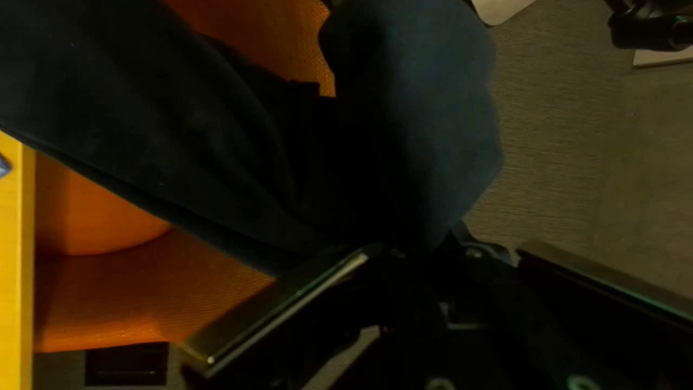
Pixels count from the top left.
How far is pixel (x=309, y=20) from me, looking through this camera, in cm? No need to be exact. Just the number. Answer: 46
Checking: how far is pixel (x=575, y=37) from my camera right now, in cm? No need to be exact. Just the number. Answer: 139
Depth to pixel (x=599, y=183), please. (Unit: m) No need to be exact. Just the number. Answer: 1.52
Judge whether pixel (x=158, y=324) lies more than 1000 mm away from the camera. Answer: no
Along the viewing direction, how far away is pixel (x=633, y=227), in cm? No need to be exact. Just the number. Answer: 141
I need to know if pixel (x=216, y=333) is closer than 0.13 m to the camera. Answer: yes
